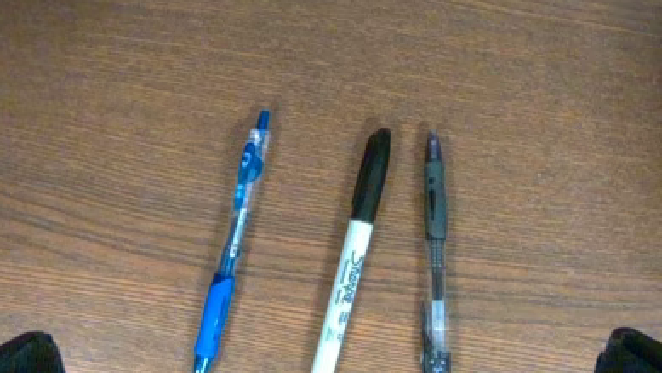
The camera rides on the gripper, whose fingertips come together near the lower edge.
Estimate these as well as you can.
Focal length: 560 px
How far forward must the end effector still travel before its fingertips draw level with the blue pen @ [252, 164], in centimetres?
18.7
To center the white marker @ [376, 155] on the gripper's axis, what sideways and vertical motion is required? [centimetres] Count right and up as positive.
2.0, -5.0
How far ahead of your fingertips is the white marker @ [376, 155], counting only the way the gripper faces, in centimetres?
19.0
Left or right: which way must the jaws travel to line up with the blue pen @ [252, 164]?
left
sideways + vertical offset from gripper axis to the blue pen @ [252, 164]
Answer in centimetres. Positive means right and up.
-4.4, -5.4
